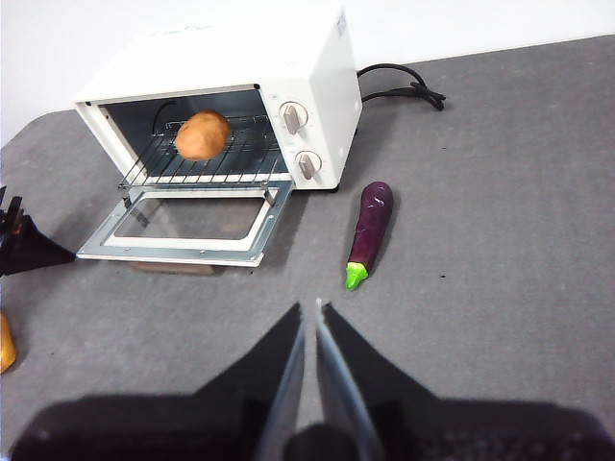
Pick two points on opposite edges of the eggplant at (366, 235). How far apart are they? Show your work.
Real size ≈ 3.5 cm
Endpoints: (354, 233), (381, 239)
Size in pixels = √((381 − 354)² + (239 − 233)²) = 28 px
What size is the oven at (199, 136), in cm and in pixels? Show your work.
Real size ≈ 38.3 cm
Endpoints: (98, 139), (352, 134)
Size in pixels = √((352 − 98)² + (139 − 134)²) = 254 px
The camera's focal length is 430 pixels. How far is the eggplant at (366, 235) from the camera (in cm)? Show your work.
Depth = focal length × real size / size in pixels = 430 × 3.5 / 28 = 53.8 cm
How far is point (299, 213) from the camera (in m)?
0.642
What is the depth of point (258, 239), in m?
0.560
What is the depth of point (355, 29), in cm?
83.9
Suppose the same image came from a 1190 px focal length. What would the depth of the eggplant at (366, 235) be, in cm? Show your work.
Depth = focal length × real size / size in pixels = 1190 × 3.5 / 28 = 148.8 cm
